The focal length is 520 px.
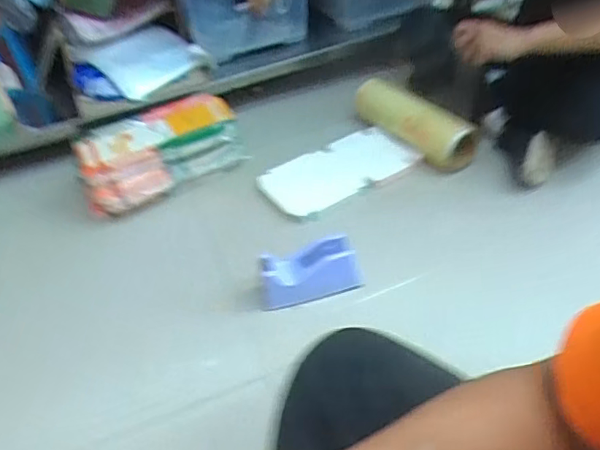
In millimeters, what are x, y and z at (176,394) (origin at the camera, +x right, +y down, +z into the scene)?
(-183, 251, 771)

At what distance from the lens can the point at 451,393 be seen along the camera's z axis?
398 mm

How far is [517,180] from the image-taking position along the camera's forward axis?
1155mm

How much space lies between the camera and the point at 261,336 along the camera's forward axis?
0.854 m

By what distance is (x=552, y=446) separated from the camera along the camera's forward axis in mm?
367

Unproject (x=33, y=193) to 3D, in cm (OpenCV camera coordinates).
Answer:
(-59.4, -6.9, 116.4)

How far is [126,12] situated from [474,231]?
3.780 feet

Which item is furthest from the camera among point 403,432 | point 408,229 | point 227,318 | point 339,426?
point 408,229

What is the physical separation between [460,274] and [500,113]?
379mm

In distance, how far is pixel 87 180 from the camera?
1.165 metres

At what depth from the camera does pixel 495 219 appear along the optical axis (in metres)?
1.172

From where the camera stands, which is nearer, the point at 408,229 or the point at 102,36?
the point at 408,229

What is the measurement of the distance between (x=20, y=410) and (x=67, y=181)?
21.01 inches

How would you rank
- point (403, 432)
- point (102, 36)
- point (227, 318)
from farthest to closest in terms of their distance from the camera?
point (102, 36), point (227, 318), point (403, 432)

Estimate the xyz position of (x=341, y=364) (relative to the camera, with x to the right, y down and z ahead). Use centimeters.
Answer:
(4.0, 13.4, 50.0)

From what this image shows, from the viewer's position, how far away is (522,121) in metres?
1.207

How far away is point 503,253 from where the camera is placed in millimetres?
1235

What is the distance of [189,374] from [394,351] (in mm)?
385

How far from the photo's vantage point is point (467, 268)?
1.231 m

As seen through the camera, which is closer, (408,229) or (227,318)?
(227,318)

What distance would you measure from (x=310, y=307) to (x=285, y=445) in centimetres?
40.3

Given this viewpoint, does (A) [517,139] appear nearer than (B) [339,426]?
No

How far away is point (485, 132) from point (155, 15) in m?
0.840
